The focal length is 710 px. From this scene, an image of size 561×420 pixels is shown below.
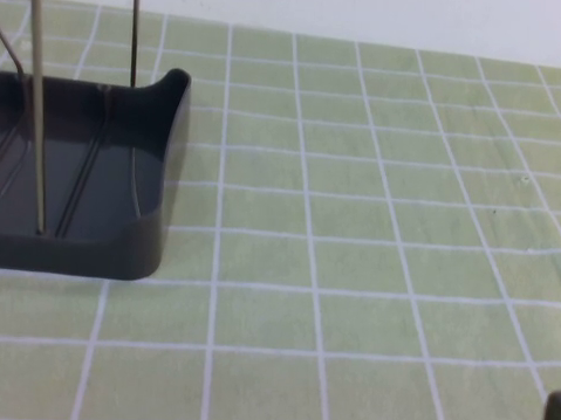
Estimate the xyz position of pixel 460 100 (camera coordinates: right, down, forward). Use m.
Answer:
(0.138, -0.084, 0.545)

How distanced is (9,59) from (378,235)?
27.4 cm

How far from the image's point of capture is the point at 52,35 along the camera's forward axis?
52.3 cm

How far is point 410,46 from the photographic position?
0.595m

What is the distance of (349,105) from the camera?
0.512m

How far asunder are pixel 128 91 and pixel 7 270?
0.141 m

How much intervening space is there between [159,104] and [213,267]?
0.407 ft

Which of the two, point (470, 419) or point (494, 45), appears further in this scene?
point (494, 45)

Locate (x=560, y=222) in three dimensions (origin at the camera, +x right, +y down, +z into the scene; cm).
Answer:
(17.5, 0.8, 44.0)

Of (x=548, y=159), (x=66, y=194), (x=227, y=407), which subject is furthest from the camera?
(x=548, y=159)

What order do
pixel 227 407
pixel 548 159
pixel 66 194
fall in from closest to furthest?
1. pixel 227 407
2. pixel 66 194
3. pixel 548 159

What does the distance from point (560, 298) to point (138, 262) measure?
22.6cm

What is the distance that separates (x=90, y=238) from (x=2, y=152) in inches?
3.50

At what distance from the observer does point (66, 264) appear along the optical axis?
33.9 cm

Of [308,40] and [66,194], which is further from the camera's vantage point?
[308,40]

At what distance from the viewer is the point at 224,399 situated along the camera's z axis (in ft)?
0.990

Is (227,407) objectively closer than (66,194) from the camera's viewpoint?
Yes

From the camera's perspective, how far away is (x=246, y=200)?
0.409 m

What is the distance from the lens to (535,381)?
1.096 feet

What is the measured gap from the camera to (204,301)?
343 millimetres

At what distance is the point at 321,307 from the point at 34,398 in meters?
0.138

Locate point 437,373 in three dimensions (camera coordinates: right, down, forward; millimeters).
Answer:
(74, 77, 330)

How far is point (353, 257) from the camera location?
385 mm
